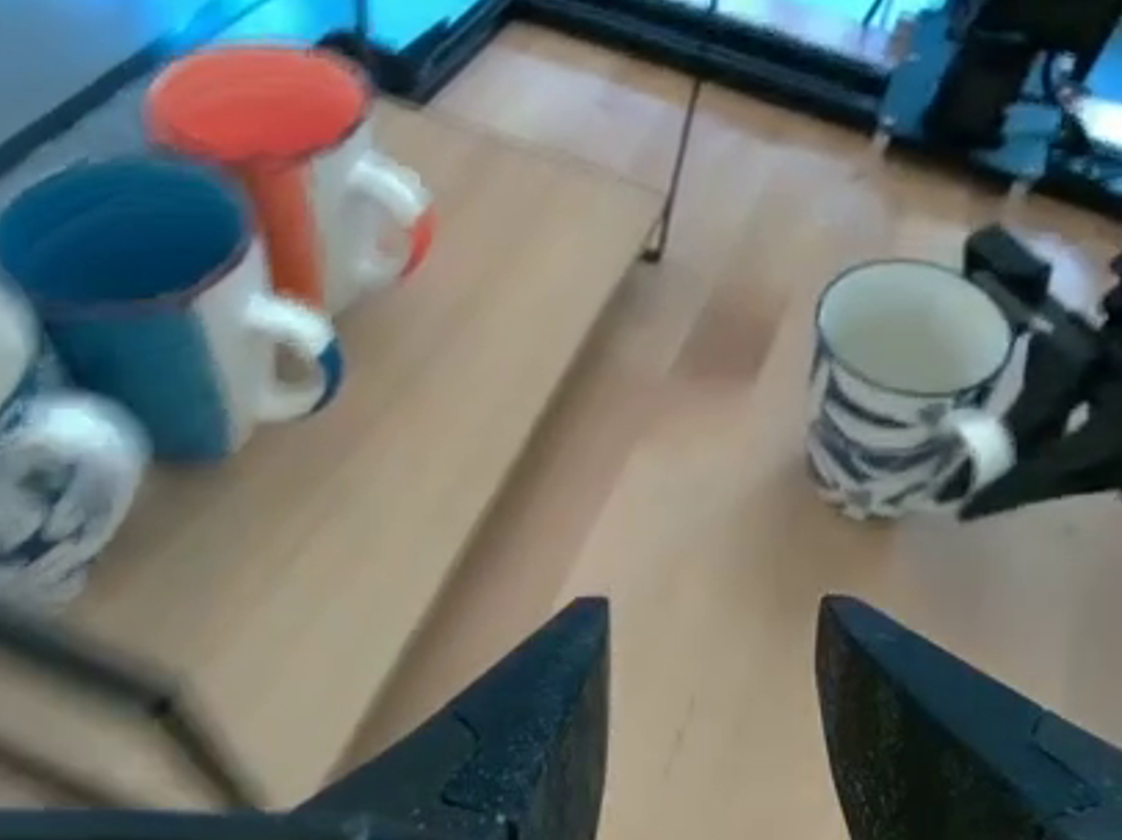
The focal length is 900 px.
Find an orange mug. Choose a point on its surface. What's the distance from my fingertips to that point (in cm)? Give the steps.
Where the fingertips would meet: at (709, 630), depth ≈ 11.0 cm
Orange mug: at (261, 109), depth ≈ 38.1 cm
Ahead = object depth - fingertip depth = 38.1 - 11.0 = 27.1 cm
Right of the fingertips ≈ -16.7 cm
Down from the fingertips ≈ -17.5 cm
Total distance = √(ahead² + right² + down²) = √(27.1² + (-16.7)² + (-17.5)²) = 36.3 cm
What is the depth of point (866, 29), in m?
0.762
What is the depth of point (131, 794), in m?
0.299
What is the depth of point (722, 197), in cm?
61.3
